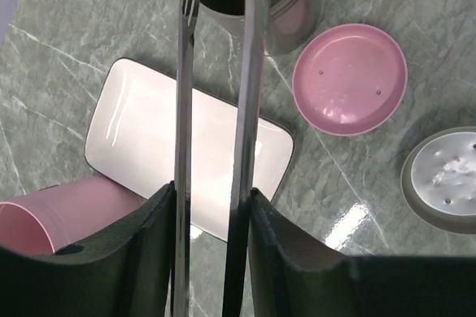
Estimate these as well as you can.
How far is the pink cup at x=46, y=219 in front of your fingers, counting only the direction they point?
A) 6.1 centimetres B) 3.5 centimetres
A
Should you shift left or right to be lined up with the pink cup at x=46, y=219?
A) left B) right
A
